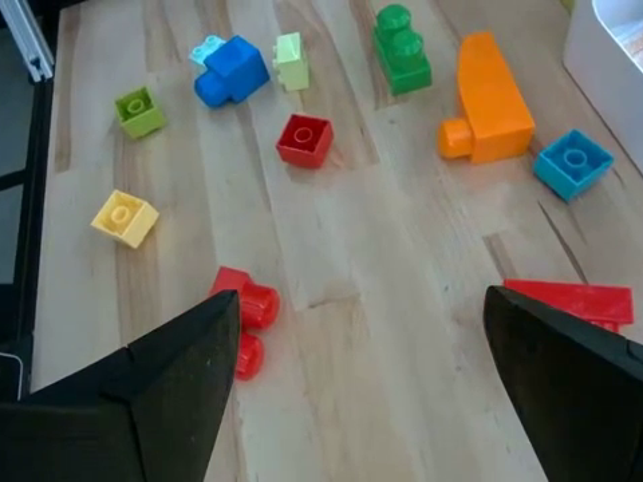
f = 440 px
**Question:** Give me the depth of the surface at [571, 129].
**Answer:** About 30 cm

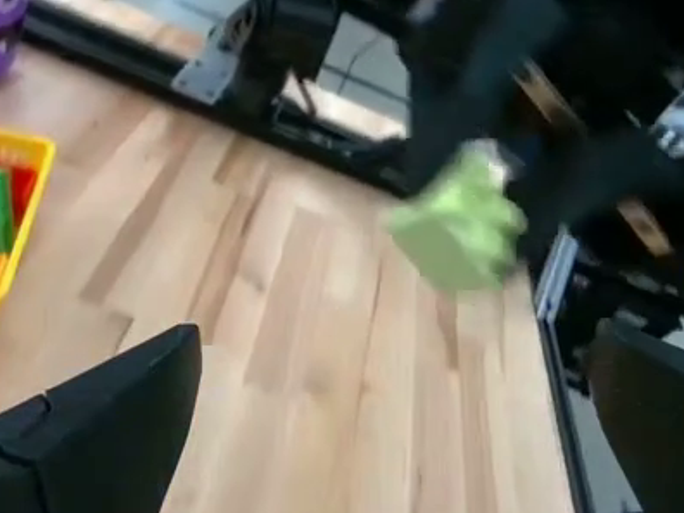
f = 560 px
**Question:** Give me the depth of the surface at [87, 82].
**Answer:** About 57 cm

